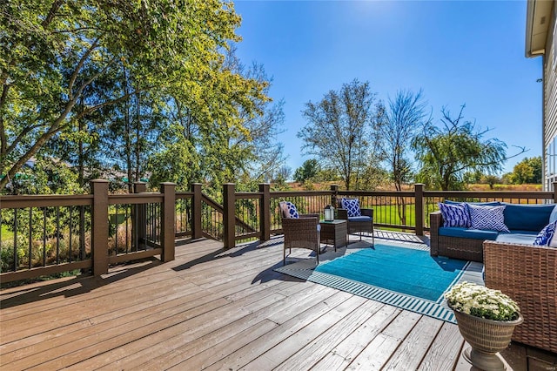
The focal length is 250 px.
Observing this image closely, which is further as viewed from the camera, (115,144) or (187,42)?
(115,144)

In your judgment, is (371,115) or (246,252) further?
(371,115)

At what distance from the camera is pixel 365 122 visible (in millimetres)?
9531

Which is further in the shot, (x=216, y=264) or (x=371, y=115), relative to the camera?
(x=371, y=115)

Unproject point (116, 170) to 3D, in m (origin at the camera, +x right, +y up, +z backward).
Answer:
(-4.51, 0.42, -7.04)

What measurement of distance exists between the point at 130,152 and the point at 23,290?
16.7 feet

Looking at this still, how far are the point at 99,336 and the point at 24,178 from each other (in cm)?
607

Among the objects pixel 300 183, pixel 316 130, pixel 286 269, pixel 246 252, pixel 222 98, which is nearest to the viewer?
pixel 286 269

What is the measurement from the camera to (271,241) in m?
5.21

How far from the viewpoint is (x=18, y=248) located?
5836 mm

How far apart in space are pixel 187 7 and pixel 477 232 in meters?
5.72

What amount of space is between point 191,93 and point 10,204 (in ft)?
17.6

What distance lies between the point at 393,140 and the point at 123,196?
8.83 meters

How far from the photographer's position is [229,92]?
28.5 feet

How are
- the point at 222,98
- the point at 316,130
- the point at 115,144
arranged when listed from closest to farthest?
the point at 115,144
the point at 222,98
the point at 316,130

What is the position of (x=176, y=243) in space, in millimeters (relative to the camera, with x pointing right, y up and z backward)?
(-2035, -1152, -5039)

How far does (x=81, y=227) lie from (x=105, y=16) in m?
3.88

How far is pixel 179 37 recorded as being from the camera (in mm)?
4320

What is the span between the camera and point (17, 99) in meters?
5.58

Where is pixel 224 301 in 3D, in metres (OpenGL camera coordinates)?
(-0.54, -1.15, -2.50)

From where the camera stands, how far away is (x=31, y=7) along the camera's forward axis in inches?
171

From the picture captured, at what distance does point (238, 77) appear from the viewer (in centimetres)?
878

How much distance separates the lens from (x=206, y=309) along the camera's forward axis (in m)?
2.34
